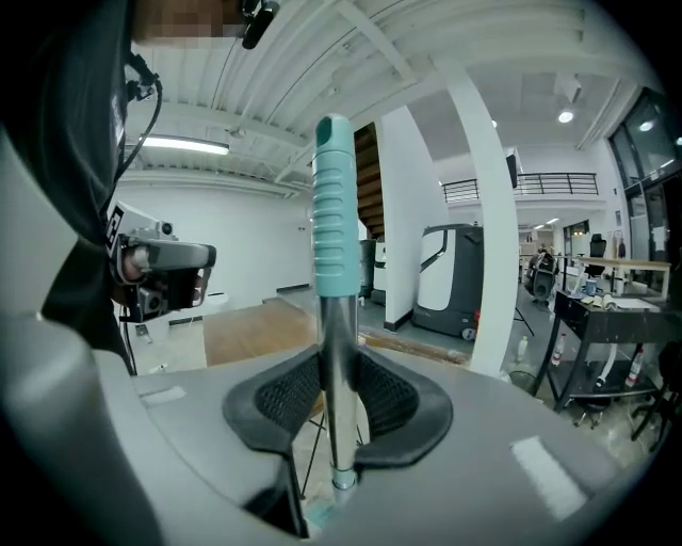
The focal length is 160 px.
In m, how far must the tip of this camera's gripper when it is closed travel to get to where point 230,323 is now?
0.97

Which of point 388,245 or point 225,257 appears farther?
point 225,257

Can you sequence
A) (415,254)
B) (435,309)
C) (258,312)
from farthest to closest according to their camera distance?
(415,254)
(435,309)
(258,312)

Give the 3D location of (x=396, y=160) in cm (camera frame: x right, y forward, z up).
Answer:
(61.9, 157.2, 115.0)

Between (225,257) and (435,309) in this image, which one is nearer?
(435,309)

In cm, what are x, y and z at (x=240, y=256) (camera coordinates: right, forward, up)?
(-200.3, 288.8, 13.9)

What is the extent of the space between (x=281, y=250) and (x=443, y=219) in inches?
149.69

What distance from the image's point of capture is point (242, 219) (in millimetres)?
2887

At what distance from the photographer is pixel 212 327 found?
712mm

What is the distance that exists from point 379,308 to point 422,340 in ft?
3.11

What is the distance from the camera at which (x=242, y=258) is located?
2919mm

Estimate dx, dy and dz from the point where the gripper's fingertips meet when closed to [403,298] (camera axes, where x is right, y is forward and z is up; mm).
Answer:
(663, 1520, -313)

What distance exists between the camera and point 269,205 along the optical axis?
3.28 m

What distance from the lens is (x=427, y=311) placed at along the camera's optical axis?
1437mm

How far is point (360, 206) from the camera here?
10.102ft

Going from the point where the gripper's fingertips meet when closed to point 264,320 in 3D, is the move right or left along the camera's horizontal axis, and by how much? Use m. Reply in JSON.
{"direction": "left", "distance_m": 0.443}

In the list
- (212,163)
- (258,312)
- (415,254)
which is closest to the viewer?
(258,312)

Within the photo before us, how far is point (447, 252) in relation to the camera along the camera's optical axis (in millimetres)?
1295

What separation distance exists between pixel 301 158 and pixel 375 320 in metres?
2.54

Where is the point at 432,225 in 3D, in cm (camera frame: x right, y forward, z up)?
(151.6, 245.7, 63.5)

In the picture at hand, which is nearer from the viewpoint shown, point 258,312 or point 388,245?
point 258,312

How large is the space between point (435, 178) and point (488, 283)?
3.14 metres

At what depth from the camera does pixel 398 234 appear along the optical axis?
1.52 meters

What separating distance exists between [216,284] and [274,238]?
1521mm

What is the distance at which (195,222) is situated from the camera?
7.358 feet

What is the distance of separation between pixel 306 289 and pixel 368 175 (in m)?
2.84

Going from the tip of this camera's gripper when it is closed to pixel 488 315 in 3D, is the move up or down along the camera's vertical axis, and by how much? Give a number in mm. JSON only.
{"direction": "down", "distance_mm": 263}
